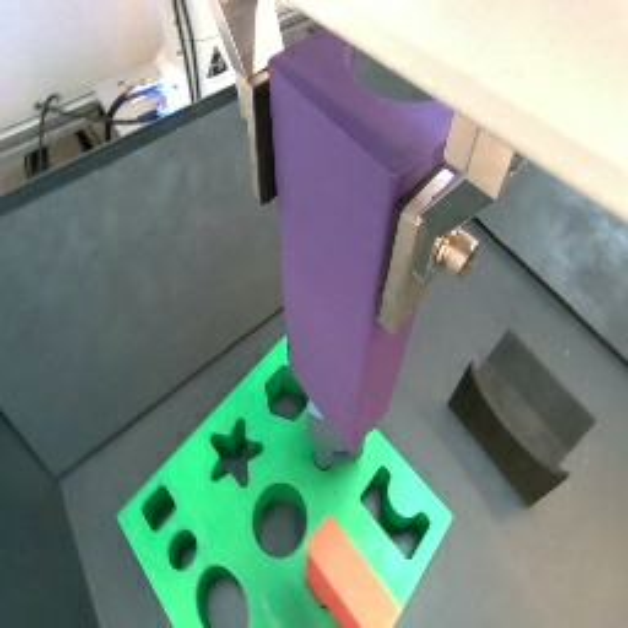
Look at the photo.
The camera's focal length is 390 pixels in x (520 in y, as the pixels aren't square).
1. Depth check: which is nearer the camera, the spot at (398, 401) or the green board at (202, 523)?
the green board at (202, 523)
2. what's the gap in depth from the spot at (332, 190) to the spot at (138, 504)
0.226 m
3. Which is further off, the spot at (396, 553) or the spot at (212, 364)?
the spot at (212, 364)
